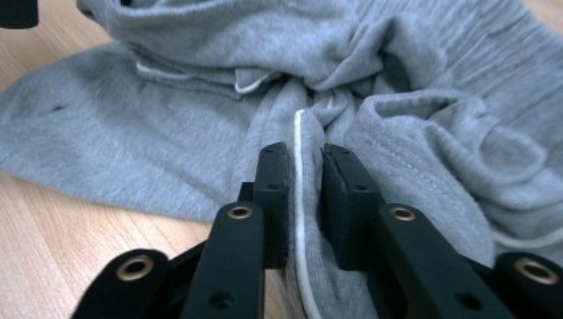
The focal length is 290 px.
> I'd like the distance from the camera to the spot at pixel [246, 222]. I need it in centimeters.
About 6.7 cm
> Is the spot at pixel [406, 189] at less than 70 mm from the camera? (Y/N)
N
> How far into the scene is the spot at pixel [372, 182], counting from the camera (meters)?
About 0.076 m
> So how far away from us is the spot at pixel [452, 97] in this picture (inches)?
About 4.4 in
